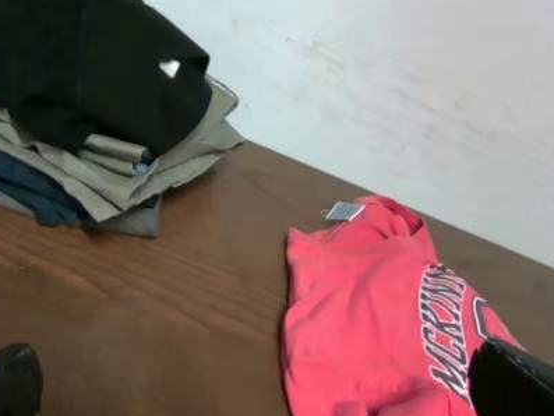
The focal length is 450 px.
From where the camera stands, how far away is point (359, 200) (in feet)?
1.86

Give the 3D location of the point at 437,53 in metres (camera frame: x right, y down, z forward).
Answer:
(0.197, -0.190, 0.563)

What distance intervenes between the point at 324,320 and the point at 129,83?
24.2 cm

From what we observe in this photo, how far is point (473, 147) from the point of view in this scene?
2.059 feet

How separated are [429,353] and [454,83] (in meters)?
0.35

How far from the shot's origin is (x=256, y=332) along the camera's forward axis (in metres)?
0.34

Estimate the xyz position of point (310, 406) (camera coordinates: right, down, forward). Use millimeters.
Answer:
(22, 131, 299)

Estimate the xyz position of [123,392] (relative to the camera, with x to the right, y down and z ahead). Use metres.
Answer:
(-0.088, 0.106, 0.255)

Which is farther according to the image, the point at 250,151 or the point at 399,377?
the point at 250,151

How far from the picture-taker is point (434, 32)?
551 mm

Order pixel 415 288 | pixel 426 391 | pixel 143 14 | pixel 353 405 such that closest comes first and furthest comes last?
1. pixel 353 405
2. pixel 426 391
3. pixel 143 14
4. pixel 415 288

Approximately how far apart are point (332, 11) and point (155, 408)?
464 millimetres

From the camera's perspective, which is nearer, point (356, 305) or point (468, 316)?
point (356, 305)

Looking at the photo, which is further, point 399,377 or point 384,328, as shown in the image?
point 384,328

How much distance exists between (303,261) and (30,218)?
0.23 metres

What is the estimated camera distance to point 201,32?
543 millimetres

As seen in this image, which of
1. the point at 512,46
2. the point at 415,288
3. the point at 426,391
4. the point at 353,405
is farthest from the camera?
the point at 512,46

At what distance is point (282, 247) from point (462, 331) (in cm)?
18.1

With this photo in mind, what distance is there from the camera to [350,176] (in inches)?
25.50

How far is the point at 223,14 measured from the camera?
1.750ft

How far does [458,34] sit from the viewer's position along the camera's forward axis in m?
0.55

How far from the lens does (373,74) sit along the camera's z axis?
22.58 inches

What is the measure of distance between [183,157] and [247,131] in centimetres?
21.8
